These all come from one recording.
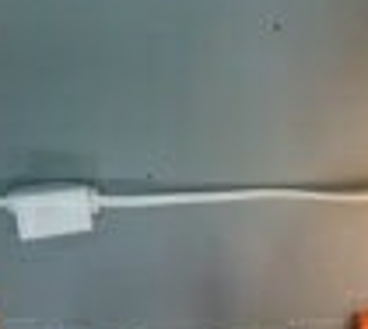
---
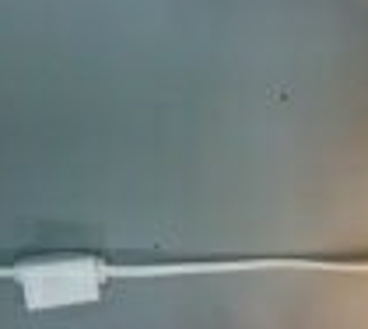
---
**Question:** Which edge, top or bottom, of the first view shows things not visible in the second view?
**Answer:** bottom

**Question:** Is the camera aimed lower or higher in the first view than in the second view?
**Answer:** lower

